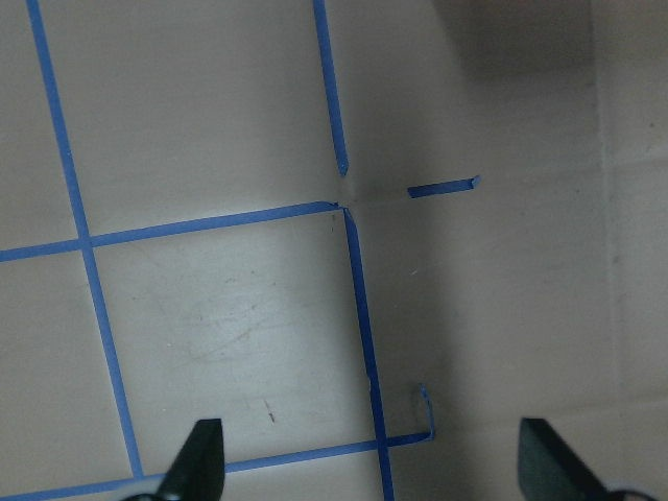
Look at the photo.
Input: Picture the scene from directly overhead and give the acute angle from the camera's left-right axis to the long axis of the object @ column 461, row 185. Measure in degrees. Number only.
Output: 9
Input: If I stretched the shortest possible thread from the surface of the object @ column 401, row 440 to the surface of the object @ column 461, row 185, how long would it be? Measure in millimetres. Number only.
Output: 232
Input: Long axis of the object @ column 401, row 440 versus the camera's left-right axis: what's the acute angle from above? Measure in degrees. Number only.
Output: 10
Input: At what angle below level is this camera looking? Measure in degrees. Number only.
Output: 82
